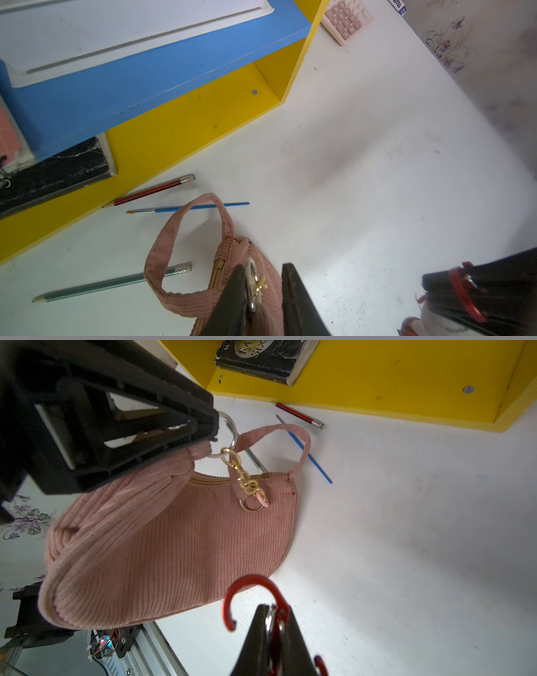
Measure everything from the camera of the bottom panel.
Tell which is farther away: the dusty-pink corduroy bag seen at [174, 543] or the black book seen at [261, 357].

the black book

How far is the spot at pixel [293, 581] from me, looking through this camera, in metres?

roughly 0.26 m

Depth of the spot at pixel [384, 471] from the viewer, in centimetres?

roughly 24 cm

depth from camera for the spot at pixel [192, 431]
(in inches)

roughly 4 in

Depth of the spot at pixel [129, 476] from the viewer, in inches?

roughly 4 in

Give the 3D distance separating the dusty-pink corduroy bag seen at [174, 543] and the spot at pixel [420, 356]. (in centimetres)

roughly 36 cm

